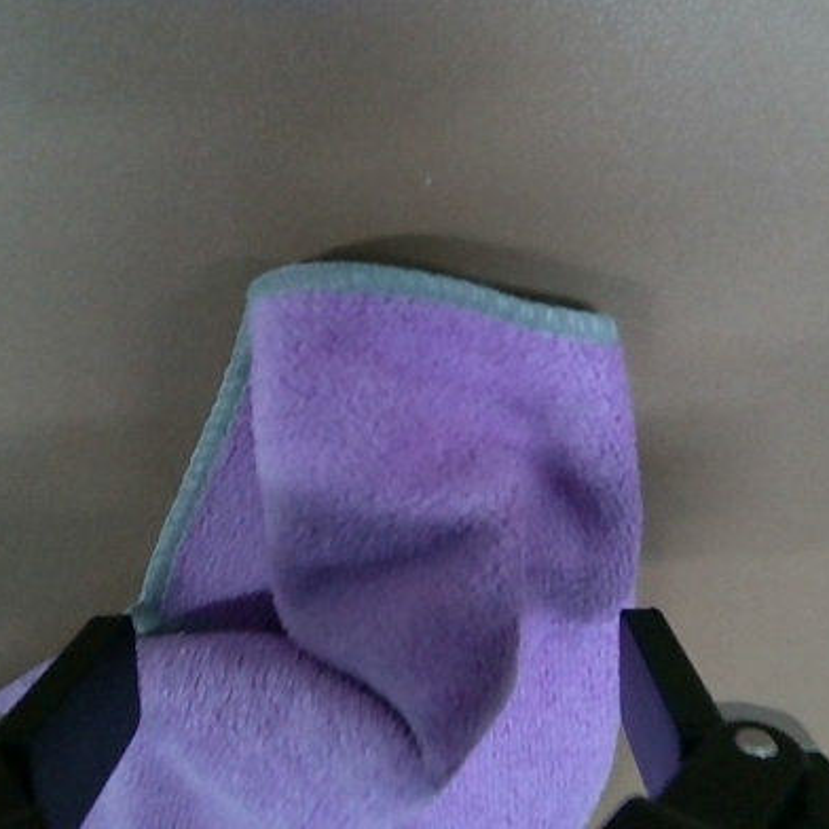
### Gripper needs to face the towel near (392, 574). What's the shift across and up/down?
Right: 2 mm / up: 13 mm.

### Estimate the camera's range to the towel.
156 mm.

